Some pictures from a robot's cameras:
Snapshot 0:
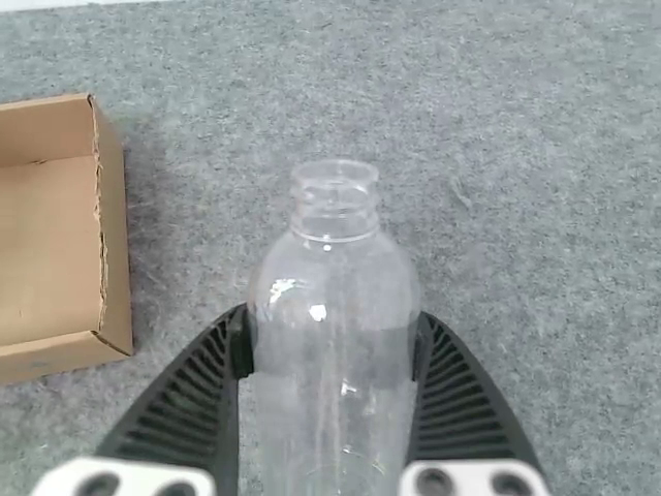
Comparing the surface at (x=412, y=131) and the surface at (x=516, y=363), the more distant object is the surface at (x=412, y=131).
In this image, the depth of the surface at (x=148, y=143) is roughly 33.2 cm.
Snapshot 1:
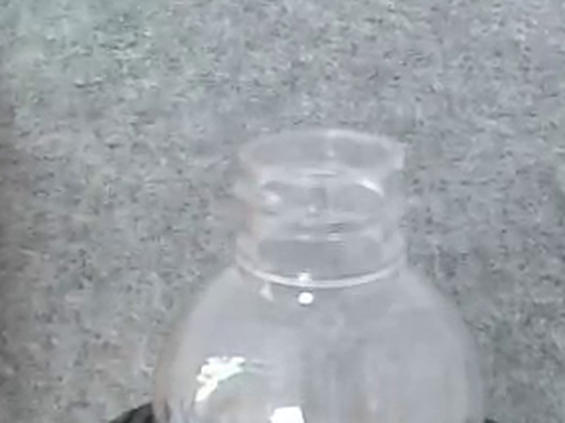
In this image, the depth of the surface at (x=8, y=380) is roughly 28.6 cm.
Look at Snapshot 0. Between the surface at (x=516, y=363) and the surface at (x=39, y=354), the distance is 25.1 cm.
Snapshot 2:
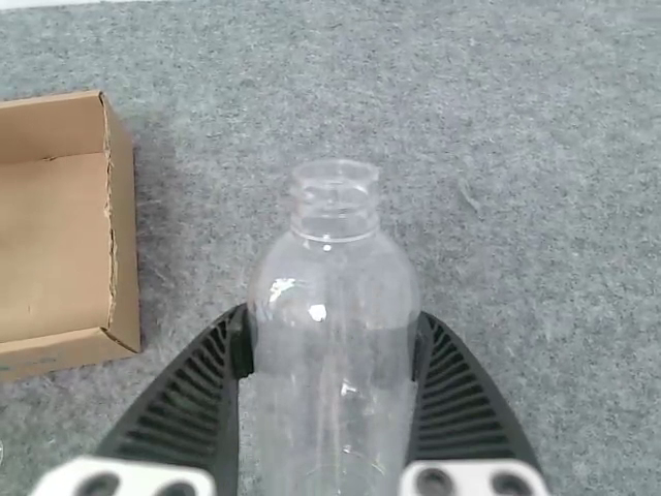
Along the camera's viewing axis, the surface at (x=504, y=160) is 32.5 cm out.
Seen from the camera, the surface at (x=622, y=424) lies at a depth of 25.4 cm.
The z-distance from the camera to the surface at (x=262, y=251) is 29.6 cm.
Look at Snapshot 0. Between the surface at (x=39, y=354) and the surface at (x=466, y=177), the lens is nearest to the surface at (x=39, y=354).
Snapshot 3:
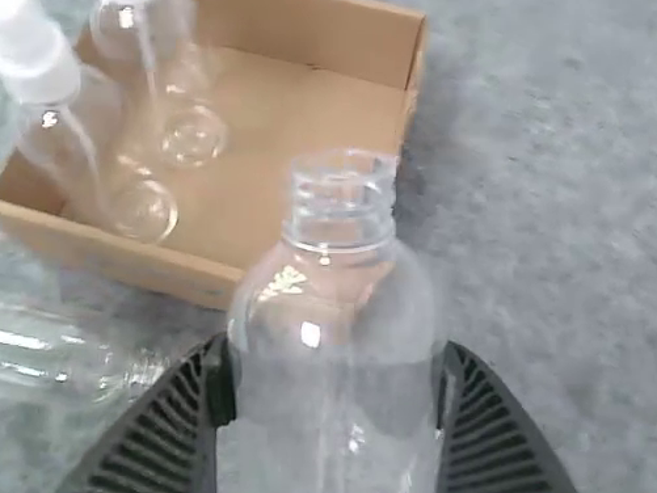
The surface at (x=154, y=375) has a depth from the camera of 26.6 cm.
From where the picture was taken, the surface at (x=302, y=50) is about 32.7 cm away.
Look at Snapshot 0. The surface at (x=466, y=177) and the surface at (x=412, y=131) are 5.1 cm apart.
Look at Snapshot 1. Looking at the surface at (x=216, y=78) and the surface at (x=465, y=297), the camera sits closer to the surface at (x=465, y=297).
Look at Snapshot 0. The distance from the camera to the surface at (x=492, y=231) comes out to 30.1 cm.
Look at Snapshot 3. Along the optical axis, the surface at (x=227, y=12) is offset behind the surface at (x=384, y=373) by 19.8 cm.
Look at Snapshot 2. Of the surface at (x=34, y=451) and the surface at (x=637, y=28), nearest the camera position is the surface at (x=34, y=451).
